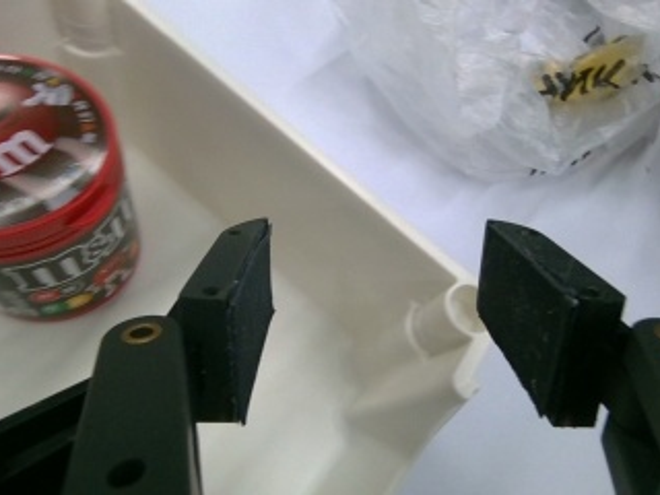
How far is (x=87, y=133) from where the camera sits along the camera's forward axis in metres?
0.133

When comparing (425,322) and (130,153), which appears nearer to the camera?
(425,322)

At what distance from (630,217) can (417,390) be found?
0.243 meters

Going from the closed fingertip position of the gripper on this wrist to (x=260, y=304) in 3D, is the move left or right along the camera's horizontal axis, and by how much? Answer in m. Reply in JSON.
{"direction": "left", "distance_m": 0.025}

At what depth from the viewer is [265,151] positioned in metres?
0.160

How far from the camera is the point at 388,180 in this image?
258 millimetres

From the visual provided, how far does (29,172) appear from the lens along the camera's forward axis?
0.404 feet

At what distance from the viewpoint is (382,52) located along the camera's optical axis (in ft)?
0.830

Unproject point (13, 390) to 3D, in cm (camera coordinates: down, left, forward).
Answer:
(5.3, 11.7, 16.5)

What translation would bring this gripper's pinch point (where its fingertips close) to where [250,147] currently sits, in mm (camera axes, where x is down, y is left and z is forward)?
(-39, 39, 52)

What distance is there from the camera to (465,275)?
5.60 inches

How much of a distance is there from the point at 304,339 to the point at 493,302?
117mm

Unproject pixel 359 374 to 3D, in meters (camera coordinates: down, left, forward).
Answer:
(0.056, -0.013, 0.197)

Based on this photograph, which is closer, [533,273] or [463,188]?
[533,273]

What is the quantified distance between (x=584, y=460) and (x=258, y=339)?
20.3cm

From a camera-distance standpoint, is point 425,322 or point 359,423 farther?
point 359,423

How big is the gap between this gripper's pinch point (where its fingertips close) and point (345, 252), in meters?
0.056

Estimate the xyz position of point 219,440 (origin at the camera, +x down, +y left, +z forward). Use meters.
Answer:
(0.076, 0.043, 0.175)

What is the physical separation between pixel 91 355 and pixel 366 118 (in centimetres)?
19.4

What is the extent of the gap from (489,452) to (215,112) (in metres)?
0.188

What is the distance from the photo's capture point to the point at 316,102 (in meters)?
0.269

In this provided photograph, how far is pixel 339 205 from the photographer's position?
15.3 centimetres

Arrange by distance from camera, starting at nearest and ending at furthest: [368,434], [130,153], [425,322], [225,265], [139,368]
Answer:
[139,368]
[225,265]
[425,322]
[368,434]
[130,153]

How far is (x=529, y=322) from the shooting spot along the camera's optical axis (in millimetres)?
83

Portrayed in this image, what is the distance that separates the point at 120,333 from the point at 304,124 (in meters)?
0.208

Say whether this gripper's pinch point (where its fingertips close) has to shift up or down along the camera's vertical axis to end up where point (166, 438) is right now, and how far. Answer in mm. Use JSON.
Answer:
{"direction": "down", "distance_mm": 20}

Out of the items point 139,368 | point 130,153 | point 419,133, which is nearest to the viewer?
point 139,368
